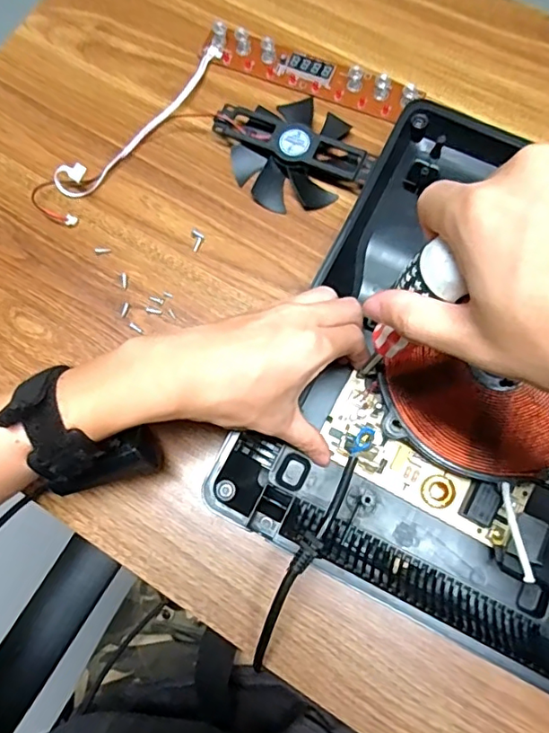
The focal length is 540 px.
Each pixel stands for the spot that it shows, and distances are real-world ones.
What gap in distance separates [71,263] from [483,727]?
0.459 m

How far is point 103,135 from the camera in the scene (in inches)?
19.44

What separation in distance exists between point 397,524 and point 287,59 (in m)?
0.413

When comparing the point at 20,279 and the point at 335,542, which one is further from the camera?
the point at 20,279

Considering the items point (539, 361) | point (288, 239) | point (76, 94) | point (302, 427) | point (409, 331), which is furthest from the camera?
point (76, 94)

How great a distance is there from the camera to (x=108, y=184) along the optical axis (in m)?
0.475

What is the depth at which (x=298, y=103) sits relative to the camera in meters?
0.483

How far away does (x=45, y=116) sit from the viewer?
0.495 m

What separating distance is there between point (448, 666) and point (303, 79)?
19.18 inches

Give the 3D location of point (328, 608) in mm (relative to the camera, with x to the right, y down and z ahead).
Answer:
(38, 170, 379)

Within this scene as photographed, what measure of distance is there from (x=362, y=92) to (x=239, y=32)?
0.409 ft

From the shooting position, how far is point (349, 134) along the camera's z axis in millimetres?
472

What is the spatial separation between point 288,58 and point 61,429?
0.392m

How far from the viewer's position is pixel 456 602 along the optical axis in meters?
0.365

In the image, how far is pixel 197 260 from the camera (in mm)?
452

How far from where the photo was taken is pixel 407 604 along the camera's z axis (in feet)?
1.219

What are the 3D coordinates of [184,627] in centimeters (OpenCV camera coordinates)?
(-9.0, 25.9, 53.8)

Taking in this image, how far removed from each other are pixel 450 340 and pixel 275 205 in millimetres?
292

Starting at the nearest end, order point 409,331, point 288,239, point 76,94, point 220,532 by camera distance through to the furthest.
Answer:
1. point 409,331
2. point 220,532
3. point 288,239
4. point 76,94

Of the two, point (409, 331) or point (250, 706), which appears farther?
point (250, 706)

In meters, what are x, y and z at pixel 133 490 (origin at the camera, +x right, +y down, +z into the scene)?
(-0.107, 0.094, 0.409)

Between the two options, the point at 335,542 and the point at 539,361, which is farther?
the point at 335,542

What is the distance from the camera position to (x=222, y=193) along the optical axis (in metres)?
0.468
